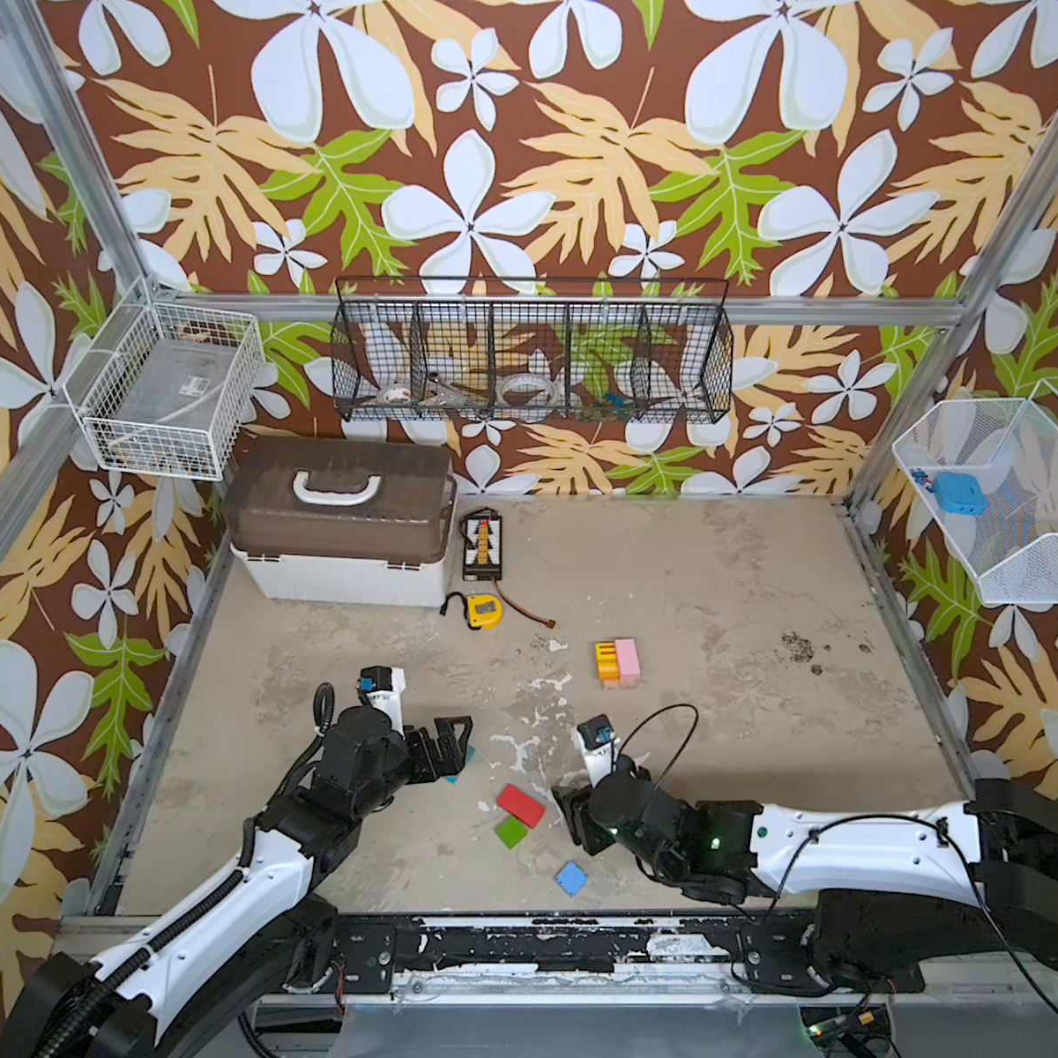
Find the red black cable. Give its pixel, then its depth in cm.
(547, 622), 105.1 cm
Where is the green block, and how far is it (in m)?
(512, 832), 0.848 m
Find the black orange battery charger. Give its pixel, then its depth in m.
(481, 542), 1.142 m
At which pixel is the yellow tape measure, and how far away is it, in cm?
(486, 612), 104.2 cm
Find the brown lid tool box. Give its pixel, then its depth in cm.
(342, 539), 96.6 cm
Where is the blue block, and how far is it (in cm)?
(572, 879), 80.8 cm
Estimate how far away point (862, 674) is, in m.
0.998
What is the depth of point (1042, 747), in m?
0.822
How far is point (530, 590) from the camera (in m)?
1.100
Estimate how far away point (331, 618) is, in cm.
106.0
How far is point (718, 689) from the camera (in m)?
0.984
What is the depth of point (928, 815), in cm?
48.9
